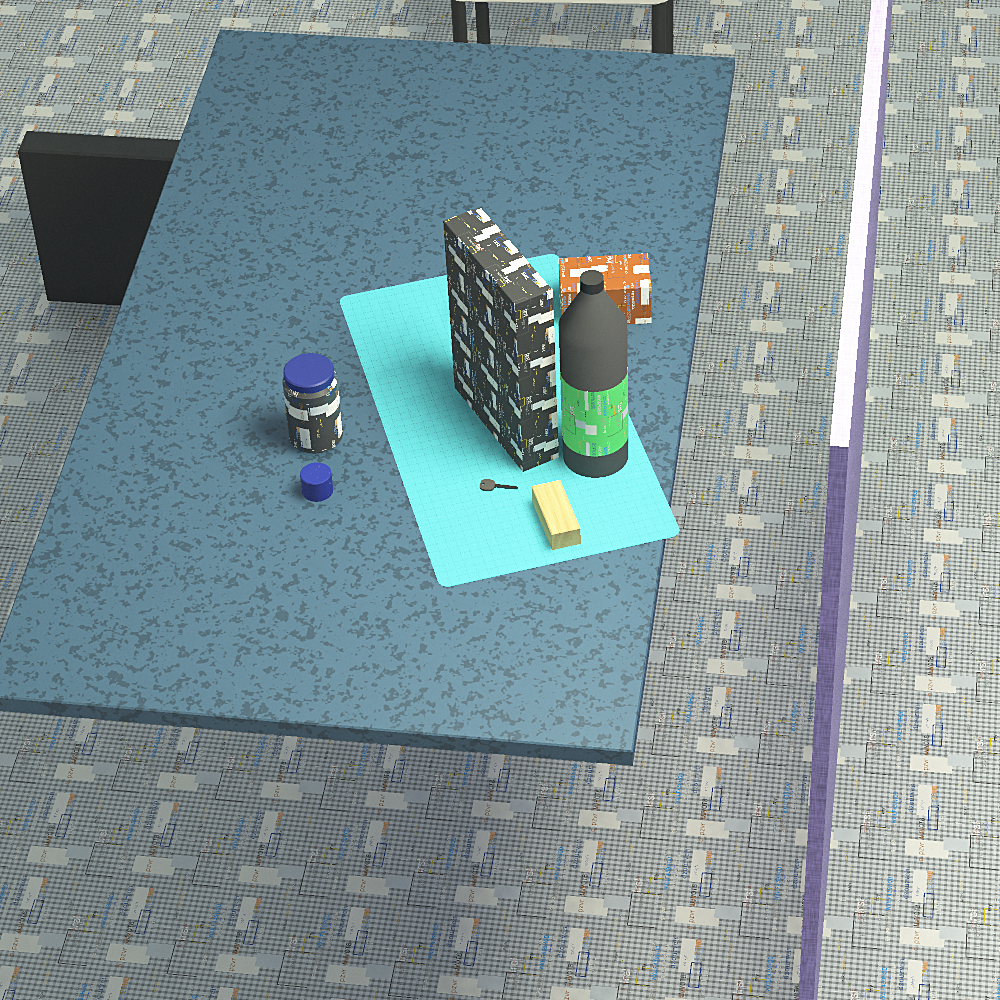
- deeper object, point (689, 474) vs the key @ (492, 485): point (689, 474)
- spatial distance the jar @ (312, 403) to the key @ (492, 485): 26 cm
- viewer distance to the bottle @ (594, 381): 370 cm
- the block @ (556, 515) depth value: 373 cm
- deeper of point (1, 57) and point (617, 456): point (1, 57)
